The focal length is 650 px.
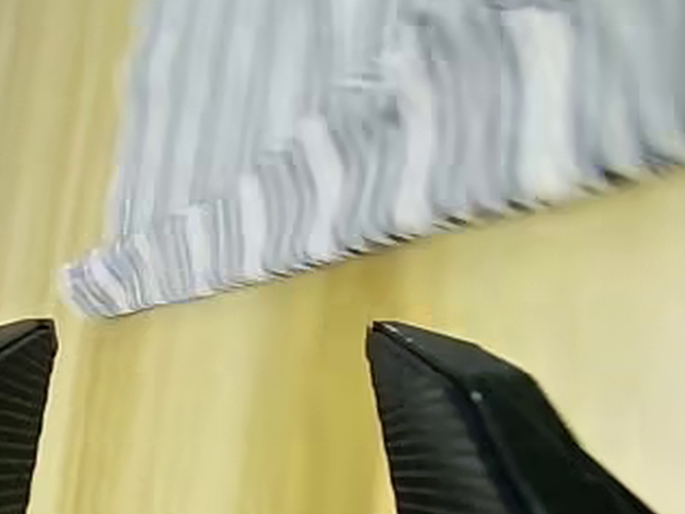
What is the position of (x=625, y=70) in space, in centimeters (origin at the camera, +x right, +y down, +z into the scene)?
(5.9, -3.9, 15.6)

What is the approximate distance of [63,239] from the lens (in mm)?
423

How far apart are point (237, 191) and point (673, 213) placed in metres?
0.168

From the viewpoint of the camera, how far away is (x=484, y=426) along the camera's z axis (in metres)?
0.068

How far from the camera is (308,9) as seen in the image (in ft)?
0.851

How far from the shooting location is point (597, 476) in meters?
0.064

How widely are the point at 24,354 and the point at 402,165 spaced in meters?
0.138

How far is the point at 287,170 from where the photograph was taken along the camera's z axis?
245mm

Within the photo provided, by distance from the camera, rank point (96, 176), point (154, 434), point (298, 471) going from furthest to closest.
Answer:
point (96, 176) > point (154, 434) > point (298, 471)

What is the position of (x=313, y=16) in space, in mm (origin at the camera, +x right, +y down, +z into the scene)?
(-12, -90, 256)

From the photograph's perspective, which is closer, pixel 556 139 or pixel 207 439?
pixel 556 139

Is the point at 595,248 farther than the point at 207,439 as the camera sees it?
No

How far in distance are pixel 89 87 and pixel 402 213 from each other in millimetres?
334

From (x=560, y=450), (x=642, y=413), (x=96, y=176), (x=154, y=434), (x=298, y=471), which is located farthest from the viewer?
(x=96, y=176)

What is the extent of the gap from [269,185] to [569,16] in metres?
0.117

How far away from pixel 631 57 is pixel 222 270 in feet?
0.527

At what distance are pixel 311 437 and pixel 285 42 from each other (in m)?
0.156

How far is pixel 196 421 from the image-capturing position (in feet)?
0.836

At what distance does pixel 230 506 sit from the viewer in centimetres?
22.7

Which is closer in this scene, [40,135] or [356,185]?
[356,185]

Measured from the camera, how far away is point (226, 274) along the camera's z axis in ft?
0.854

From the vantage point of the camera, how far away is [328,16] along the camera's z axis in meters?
0.248

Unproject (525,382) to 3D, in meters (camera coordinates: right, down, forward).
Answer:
(0.020, 0.014, 0.075)
